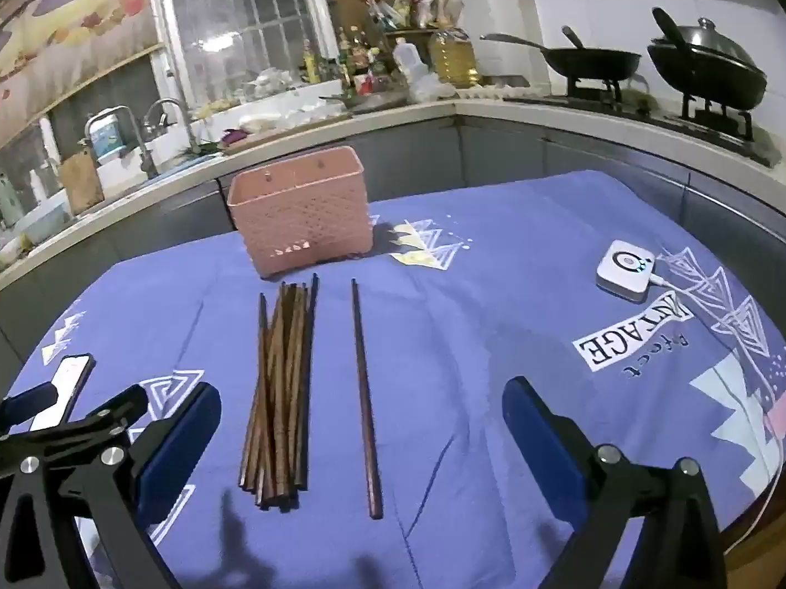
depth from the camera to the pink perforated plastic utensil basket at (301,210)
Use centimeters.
Approximately 38.1 cm
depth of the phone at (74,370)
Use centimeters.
Approximately 32.0 cm
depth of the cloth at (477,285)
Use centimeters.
Approximately 32.8 cm
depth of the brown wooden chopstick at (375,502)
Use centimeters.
Approximately 18.1 cm
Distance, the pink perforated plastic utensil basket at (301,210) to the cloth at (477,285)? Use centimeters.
Approximately 21.1 cm
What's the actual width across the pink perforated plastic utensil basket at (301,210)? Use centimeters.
Approximately 15.6 cm
